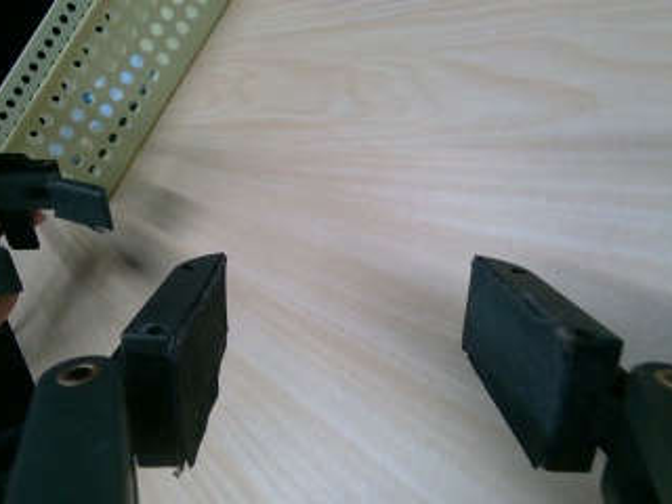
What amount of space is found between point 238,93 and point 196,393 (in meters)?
0.262

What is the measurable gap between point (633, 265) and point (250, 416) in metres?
0.143

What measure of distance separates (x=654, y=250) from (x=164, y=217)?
26.1 cm

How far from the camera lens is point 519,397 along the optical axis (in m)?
0.077

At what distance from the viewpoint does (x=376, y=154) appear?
201 mm

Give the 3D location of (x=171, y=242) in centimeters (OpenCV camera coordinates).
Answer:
(-10.3, -0.6, 27.7)

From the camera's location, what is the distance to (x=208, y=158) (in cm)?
29.1

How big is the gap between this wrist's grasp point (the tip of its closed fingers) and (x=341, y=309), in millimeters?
68

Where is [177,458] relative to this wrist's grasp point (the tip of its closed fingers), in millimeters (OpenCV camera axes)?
(-26, 25, -41)

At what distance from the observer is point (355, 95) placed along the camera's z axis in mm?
226

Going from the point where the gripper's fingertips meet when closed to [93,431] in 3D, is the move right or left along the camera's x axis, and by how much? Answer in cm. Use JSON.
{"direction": "left", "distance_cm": 2.9}

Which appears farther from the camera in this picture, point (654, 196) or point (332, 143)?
point (332, 143)

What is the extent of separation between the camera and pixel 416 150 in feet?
0.620

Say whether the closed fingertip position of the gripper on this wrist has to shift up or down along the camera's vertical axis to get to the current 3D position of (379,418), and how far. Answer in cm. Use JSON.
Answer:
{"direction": "down", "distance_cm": 4.7}

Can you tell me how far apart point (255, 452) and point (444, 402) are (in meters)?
0.080

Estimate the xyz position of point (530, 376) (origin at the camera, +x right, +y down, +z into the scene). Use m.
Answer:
(0.030, 0.019, 0.073)

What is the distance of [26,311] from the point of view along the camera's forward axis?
0.386 meters

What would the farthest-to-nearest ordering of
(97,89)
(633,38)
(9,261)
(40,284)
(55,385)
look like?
(40,284), (97,89), (9,261), (633,38), (55,385)

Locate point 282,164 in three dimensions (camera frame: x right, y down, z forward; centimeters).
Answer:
(-2.9, -4.6, 24.0)

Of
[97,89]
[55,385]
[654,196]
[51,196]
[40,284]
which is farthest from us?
[40,284]

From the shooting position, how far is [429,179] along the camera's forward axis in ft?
0.588

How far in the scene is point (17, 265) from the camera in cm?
45.4

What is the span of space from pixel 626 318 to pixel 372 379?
0.077 m

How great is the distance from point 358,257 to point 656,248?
0.315ft

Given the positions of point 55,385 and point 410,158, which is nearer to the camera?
point 55,385

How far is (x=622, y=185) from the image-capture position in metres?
0.137
